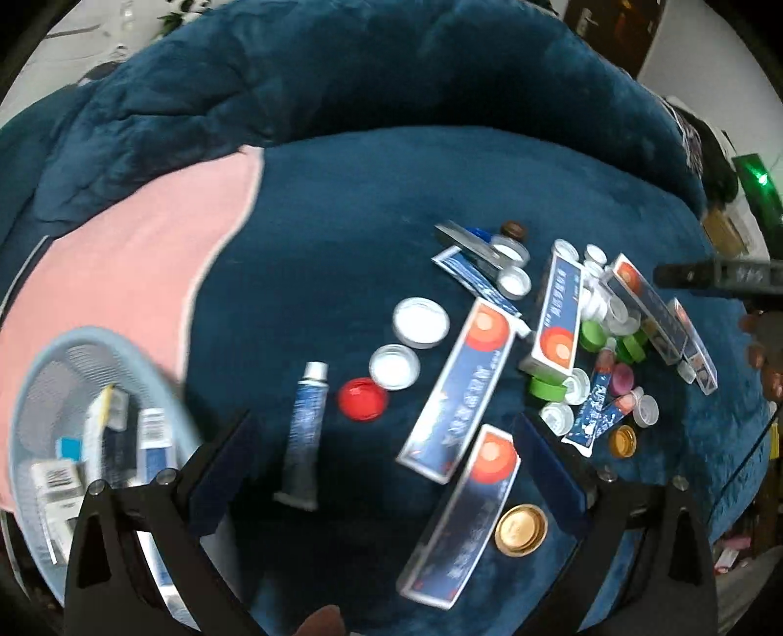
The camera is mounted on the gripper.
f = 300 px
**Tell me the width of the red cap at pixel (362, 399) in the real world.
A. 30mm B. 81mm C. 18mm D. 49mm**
A

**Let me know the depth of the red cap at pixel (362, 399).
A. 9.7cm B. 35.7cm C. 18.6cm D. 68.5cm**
C

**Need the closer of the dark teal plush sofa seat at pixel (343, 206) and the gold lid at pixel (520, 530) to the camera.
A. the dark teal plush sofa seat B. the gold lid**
B

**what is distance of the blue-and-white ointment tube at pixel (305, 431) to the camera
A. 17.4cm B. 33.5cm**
A

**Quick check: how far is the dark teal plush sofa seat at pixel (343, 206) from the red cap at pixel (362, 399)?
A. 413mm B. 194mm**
B

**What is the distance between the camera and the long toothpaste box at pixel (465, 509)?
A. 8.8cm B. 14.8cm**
B

